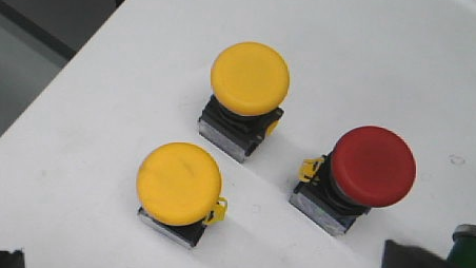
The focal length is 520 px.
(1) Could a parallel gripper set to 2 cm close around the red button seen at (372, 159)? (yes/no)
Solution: no
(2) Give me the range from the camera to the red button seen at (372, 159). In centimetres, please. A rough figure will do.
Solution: 24 cm
